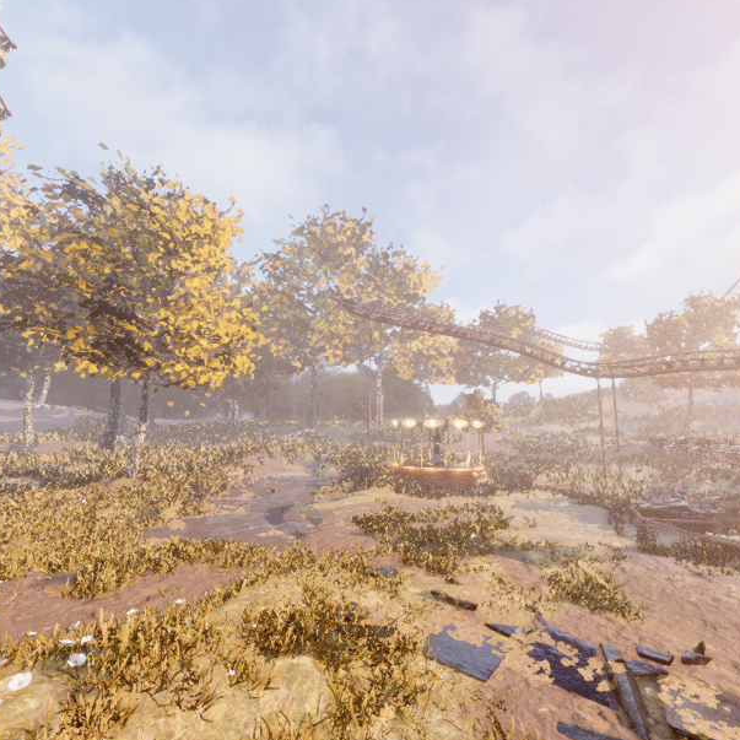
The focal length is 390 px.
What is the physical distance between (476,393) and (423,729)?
147 feet

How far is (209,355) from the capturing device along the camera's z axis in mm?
26353

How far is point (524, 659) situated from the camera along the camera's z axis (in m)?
8.01

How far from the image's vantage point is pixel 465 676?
7522 mm

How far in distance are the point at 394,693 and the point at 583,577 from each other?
7.83 metres

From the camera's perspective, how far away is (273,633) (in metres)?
8.08

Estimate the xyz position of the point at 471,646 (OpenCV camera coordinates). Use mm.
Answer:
(2175, 5927, 8555)

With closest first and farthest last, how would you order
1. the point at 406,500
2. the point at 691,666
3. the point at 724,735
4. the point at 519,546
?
the point at 724,735
the point at 691,666
the point at 519,546
the point at 406,500

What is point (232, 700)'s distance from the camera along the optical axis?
6327 mm

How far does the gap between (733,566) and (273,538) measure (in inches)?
651

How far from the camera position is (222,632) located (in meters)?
7.62

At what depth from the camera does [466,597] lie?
1044 cm

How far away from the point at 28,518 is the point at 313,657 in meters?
18.0

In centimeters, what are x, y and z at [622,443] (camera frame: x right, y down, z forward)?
(2966, 863, 4694)

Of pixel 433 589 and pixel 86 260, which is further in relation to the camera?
pixel 86 260

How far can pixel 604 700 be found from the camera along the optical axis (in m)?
6.96

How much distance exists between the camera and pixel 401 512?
19.0m

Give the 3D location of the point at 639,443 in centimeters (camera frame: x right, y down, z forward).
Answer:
(3119, 849, 4626)

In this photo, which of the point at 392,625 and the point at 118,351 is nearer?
the point at 392,625

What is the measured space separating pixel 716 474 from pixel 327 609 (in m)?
36.8

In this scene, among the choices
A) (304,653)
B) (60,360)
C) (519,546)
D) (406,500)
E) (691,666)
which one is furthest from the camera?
(60,360)

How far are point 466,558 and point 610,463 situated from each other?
32.7 m

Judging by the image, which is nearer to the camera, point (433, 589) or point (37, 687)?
point (37, 687)
